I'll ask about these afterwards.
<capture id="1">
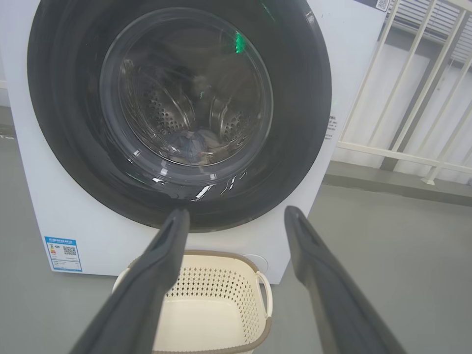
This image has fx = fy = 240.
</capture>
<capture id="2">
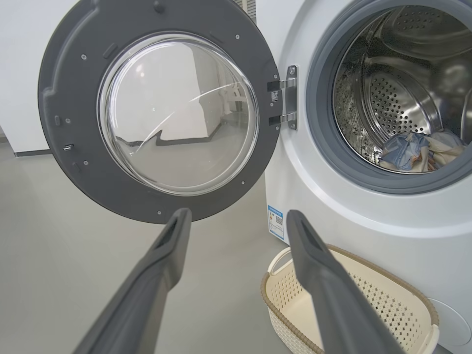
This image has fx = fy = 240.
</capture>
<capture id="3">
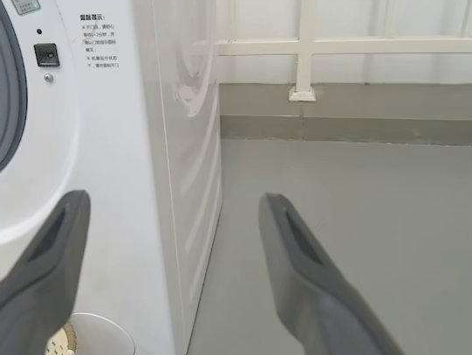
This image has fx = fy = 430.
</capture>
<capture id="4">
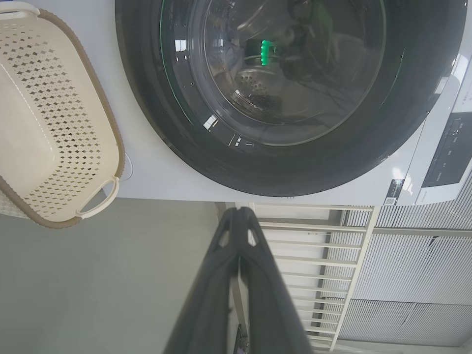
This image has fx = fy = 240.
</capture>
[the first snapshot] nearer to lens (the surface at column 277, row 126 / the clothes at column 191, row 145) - the surface at column 277, row 126
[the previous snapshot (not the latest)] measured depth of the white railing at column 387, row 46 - 105.3 cm
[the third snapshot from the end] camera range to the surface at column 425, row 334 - 39.0 cm
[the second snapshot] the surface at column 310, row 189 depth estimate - 54.3 cm
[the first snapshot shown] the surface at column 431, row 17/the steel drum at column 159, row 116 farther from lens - the surface at column 431, row 17
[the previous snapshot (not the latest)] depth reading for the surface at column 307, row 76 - 112.0 cm
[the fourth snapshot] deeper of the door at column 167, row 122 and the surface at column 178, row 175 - the surface at column 178, row 175
